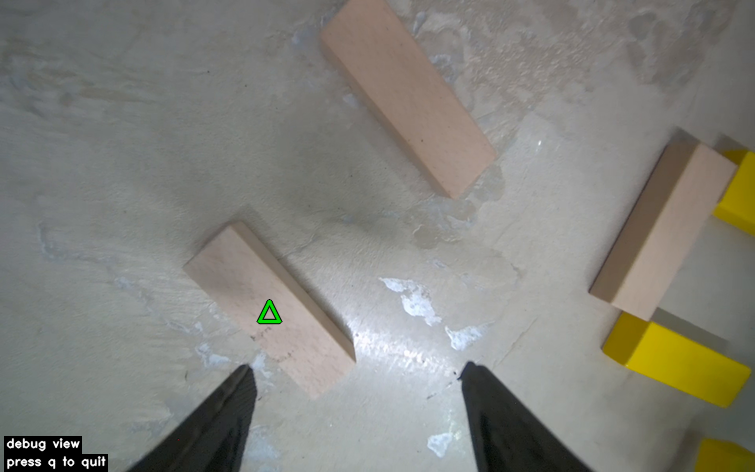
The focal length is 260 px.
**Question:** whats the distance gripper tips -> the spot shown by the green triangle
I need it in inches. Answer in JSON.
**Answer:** {"result_in": 2.3}

